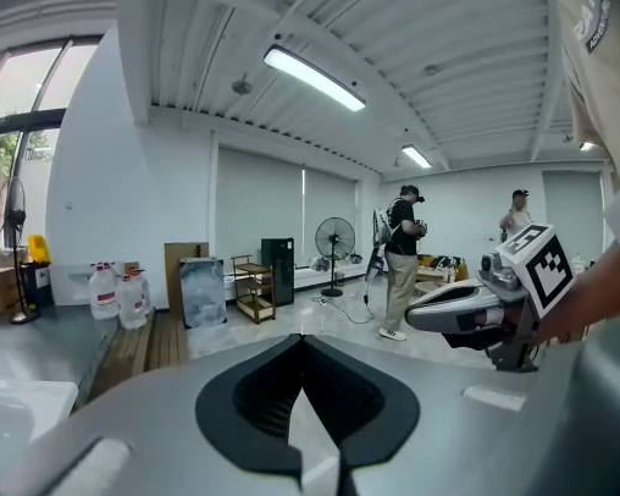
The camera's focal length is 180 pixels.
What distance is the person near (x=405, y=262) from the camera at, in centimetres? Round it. 162 cm
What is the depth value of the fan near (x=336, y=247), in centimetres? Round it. 335 cm
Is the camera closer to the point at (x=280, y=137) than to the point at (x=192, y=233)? No
